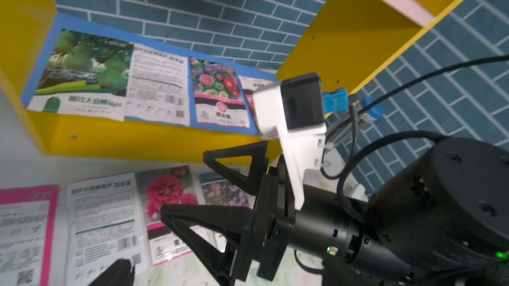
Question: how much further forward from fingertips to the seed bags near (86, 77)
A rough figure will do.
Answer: The seed bags near (86, 77): 10 inches.

